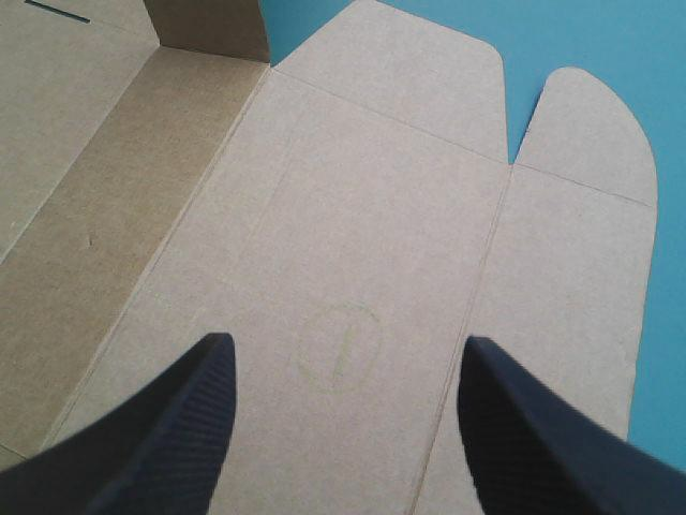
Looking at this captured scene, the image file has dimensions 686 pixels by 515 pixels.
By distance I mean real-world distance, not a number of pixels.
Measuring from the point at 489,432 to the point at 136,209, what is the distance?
29.7 cm

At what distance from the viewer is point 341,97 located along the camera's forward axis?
390mm

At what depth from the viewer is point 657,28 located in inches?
16.80

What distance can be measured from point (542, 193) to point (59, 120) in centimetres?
33.9

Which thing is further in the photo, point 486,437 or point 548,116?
point 548,116

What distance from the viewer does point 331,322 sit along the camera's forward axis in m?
0.317

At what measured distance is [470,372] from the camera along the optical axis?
0.367 ft

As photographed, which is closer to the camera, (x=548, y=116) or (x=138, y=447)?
(x=138, y=447)

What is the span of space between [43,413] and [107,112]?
0.673 feet

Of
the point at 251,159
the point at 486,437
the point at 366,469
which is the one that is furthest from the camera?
the point at 251,159

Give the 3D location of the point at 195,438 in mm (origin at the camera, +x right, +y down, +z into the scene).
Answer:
(-26, 36, 94)

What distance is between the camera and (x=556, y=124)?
1.260 feet

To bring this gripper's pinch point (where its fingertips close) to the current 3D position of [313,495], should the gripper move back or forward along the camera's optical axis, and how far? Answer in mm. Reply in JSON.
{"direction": "forward", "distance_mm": 155}

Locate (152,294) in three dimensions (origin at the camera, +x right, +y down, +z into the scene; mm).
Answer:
(-114, 37, 320)

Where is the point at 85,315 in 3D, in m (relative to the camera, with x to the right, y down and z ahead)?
(-0.151, 0.049, 0.313)

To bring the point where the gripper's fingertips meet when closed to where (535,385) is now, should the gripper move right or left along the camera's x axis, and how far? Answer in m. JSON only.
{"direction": "right", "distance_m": 0.033}

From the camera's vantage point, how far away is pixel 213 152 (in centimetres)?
36.6

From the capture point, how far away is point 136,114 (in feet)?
1.245

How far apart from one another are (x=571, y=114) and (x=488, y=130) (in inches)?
2.53

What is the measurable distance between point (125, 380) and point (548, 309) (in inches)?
9.87

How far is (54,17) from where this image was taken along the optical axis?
421 mm

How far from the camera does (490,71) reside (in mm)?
404

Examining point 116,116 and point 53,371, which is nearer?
point 53,371

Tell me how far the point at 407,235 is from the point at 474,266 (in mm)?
46

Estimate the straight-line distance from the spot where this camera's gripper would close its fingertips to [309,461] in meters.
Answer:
0.186

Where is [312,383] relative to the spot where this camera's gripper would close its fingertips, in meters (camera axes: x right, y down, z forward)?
(-0.018, 0.054, 0.179)

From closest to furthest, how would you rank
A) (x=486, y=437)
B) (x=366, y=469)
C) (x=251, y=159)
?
1. (x=486, y=437)
2. (x=366, y=469)
3. (x=251, y=159)
